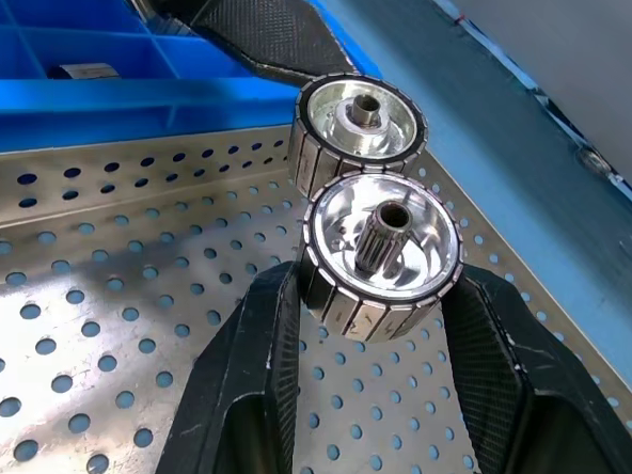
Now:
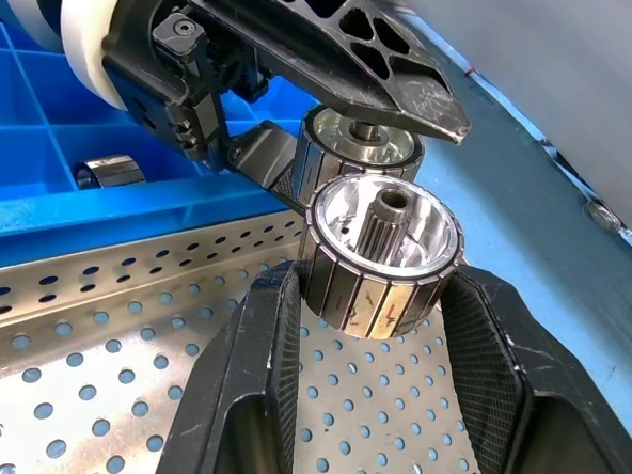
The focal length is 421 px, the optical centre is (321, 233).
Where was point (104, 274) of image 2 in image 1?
[86, 180]
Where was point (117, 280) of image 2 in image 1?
[102, 190]
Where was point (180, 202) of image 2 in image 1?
[162, 100]
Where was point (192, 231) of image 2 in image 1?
[177, 137]
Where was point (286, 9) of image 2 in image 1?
out of view
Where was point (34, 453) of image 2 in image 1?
[21, 350]
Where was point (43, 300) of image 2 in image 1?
[23, 204]
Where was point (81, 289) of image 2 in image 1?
[64, 196]
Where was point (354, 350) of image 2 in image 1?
hidden
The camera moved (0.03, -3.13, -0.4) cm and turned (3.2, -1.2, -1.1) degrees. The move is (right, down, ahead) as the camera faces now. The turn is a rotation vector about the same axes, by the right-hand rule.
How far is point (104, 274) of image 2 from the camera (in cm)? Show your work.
Same point in image 1: (86, 180)
Lens distortion: small
Without the rotation = (86, 180) rotated by (-3.2, 1.2, 1.1) degrees = (100, 200)
Parallax in y = 200 - 274 = -74 px
Pixels from centre = 200 - 233 = -33 px
Depth = (focal length * move down - pixels from centre * move ahead) / parallax = (421 * (-3.13) - (-33) * (-0.4)) / (-74) = (-1317.73 - 13.2) / (-74) = -1330.93 / (-74) = 18.0 cm
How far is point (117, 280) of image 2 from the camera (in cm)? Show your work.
Same point in image 1: (102, 190)
Lens distortion: small
Without the rotation = (102, 190) rotated by (-3.2, 1.2, 1.1) degrees = (115, 210)
Parallax in y = 210 - 280 = -70 px
Pixels from centre = 210 - 233 = -23 px
Depth = (focal length * move down - pixels from centre * move ahead) / parallax = (421 * (-3.13) - (-23) * (-0.4)) / (-70) = (-1317.73 - 9.2) / (-70) = -1326.93 / (-70) = 19.0 cm
